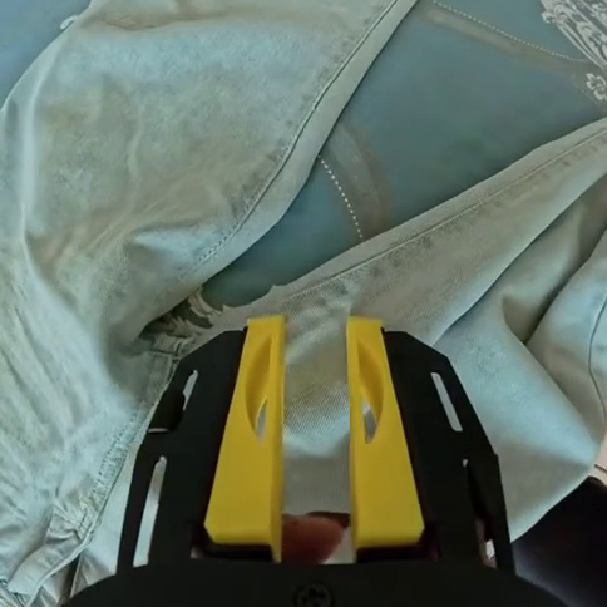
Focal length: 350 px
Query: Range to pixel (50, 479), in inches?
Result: 7.2 in
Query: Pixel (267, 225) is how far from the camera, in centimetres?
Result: 19.4 cm
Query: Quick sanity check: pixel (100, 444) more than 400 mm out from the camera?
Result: nope
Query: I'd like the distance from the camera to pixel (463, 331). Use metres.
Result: 0.186 m
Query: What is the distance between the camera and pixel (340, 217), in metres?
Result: 0.202 m
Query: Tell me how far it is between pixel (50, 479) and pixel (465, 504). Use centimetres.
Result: 25.0 cm
